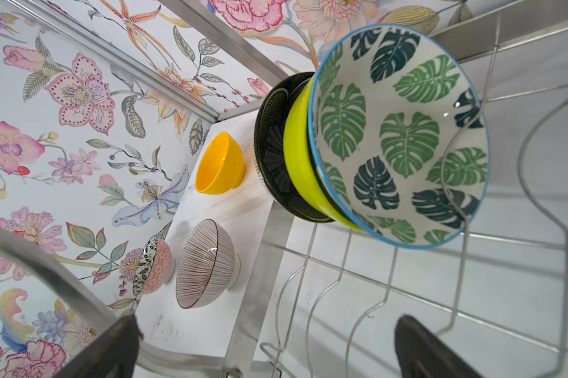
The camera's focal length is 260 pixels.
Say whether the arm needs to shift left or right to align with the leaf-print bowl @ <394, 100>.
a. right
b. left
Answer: a. right
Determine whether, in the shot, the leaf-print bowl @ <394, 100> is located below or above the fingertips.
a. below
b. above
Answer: b. above
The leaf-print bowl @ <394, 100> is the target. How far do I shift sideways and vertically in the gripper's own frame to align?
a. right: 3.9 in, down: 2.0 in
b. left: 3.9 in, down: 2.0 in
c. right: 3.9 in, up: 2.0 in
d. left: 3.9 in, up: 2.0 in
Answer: c. right: 3.9 in, up: 2.0 in
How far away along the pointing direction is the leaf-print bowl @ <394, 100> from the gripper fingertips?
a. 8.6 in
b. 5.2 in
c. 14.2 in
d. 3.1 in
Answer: b. 5.2 in
